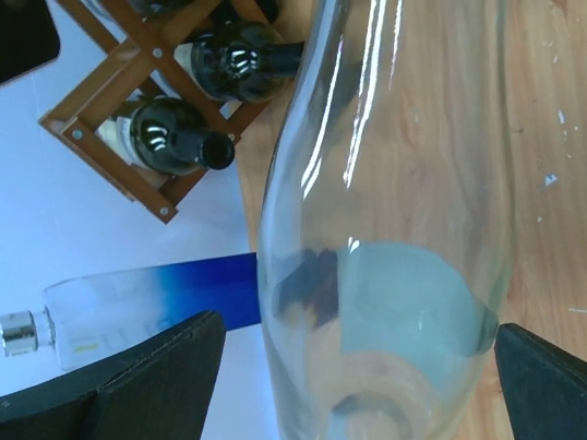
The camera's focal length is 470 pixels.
**If the camera pans right, does the wine bottle @ [157, 133] leave the frame earlier or later than whatever is at the centre right now?**
earlier

**On a round trip from its current spot to the dark bottle @ [238, 60] and back, does the gripper's outbound leg head left in the camera view?**
yes

